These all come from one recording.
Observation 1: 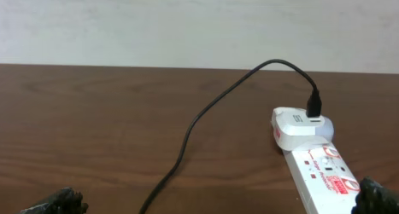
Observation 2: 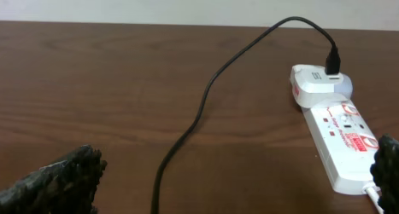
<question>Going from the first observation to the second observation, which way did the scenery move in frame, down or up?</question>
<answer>up</answer>
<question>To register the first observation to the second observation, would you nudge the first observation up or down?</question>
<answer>up</answer>
